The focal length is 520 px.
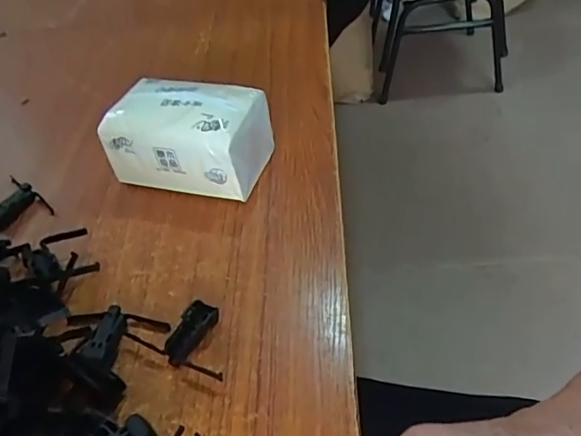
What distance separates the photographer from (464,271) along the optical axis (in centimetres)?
112.0

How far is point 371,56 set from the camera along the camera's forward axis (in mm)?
1585

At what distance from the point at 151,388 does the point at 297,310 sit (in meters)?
0.116

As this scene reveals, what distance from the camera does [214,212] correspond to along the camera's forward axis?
46.8 centimetres

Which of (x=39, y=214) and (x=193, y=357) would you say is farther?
(x=39, y=214)

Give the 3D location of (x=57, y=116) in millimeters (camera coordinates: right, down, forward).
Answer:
(-274, -119, 611)

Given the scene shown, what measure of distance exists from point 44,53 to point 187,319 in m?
0.495

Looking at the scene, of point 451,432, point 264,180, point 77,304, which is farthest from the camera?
point 264,180

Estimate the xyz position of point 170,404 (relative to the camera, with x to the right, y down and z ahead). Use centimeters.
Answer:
(-8.0, 12.4, 34.6)

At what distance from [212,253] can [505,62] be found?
132.0 centimetres

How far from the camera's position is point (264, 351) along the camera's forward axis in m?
0.364

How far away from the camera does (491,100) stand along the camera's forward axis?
151.2 centimetres

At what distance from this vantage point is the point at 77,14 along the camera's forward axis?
828 mm

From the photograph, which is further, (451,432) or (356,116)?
(356,116)

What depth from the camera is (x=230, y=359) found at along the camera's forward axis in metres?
0.364

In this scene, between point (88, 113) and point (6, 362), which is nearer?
point (6, 362)

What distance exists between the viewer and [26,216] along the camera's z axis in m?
0.495

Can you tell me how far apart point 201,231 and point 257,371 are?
0.147 metres

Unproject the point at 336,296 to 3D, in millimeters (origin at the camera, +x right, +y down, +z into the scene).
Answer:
(35, 60, 394)

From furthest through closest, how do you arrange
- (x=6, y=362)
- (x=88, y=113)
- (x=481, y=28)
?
(x=481, y=28)
(x=88, y=113)
(x=6, y=362)

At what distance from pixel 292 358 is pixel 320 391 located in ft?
0.103

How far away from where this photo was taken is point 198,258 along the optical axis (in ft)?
1.416

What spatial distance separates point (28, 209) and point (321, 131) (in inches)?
11.63
